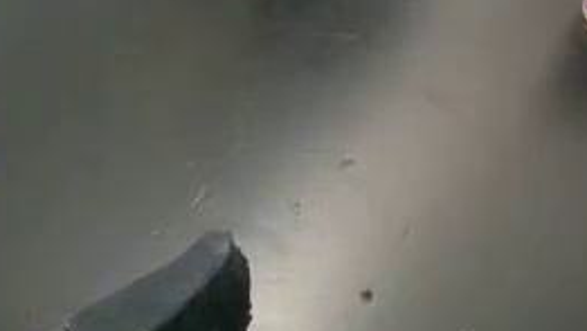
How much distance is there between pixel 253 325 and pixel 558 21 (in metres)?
0.20

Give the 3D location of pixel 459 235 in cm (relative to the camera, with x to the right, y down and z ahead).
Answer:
(7.0, 2.9, 29.9)

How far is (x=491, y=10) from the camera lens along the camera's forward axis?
0.34 meters

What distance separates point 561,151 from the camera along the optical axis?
1.021 ft

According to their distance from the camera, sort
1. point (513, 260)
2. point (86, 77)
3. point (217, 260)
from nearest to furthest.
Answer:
point (217, 260), point (513, 260), point (86, 77)

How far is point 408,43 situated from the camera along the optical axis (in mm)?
337

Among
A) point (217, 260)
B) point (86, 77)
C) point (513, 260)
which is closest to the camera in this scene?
point (217, 260)

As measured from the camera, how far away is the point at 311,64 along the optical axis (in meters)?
0.34

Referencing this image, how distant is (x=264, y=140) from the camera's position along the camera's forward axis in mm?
322

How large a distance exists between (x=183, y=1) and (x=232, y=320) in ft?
0.91

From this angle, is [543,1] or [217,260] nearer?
[217,260]

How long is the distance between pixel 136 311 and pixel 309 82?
25.8 cm

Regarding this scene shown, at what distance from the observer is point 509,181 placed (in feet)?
1.01

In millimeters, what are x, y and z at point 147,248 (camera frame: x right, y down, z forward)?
(-57, 33, 307)

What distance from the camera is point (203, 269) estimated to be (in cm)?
9.3

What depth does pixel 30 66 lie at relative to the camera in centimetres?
34.4

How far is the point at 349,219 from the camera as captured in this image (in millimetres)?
305

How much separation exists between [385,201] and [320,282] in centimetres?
4.4

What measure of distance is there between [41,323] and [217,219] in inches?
2.98

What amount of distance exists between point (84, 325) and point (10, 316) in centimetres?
24.1

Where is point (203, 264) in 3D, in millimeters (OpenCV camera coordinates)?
(-11, 12, 95)

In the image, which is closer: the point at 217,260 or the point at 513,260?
the point at 217,260
